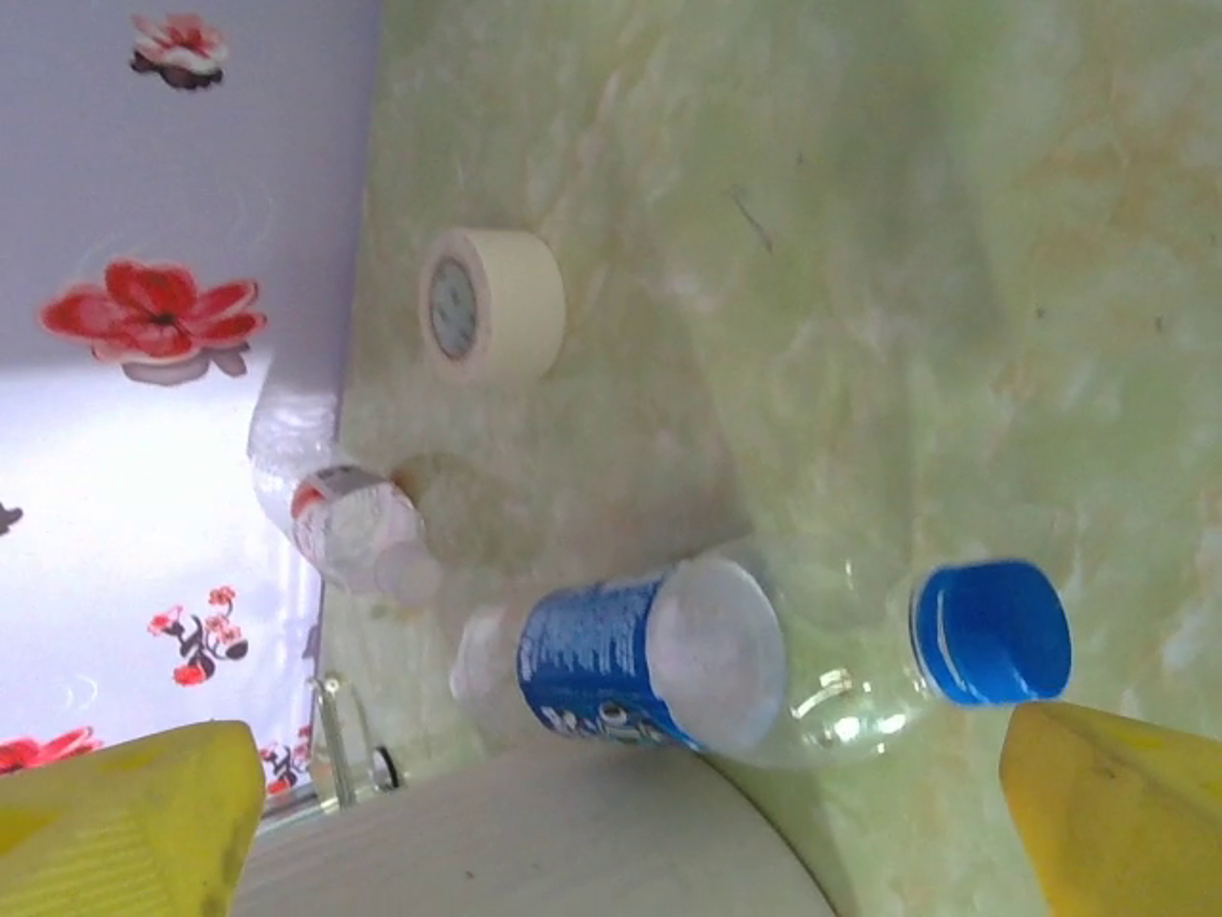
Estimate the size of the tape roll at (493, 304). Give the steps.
Actual size ≈ 6.3 cm
Edge pixels: (489, 382), (496, 229)
Size in pixels = √((496 - 489)² + (382 - 229)²) = 153 px
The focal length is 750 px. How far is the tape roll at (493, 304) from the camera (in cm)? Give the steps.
Distance = focal length × actual size / size in pixels = 750 × 6.3 / 153 = 30.9 cm
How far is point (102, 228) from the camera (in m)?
0.41
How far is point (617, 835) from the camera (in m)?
0.25
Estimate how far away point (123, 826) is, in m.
0.07
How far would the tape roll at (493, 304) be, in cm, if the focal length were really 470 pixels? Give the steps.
Distance = focal length × actual size / size in pixels = 470 × 6.3 / 153 = 19.4 cm
